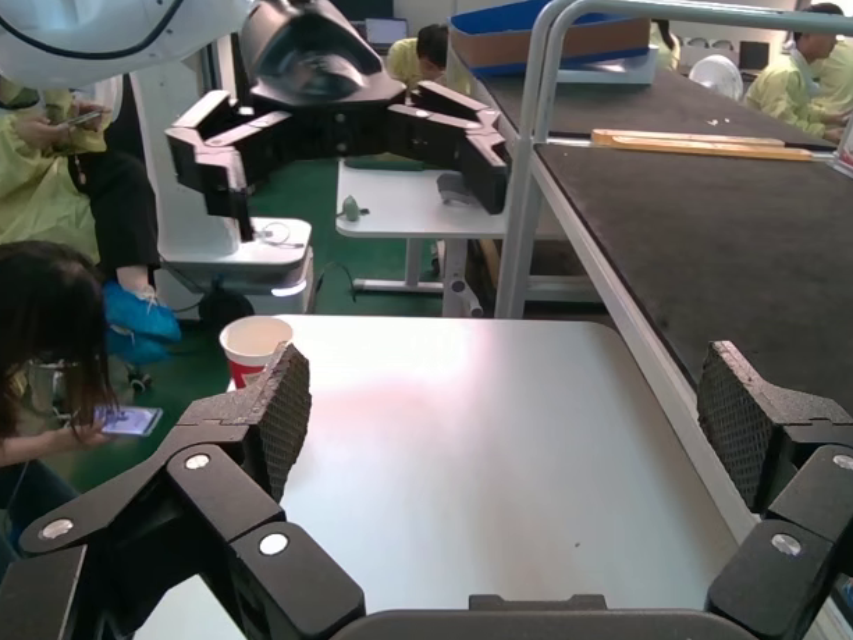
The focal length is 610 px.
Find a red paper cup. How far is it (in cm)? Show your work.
Position in the image: (255, 334)
Edge pixels: (230, 367), (270, 317)
Size in pixels = √((270 − 230)² + (367 − 317)²) = 64 px
Real size ≈ 7.7 cm
Distance = focal length × real size ÷ size in pixels = 610 × 7.7 ÷ 64 = 73.4 cm
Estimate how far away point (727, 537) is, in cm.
61.2
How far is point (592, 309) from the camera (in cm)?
125.8
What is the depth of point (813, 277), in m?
0.66
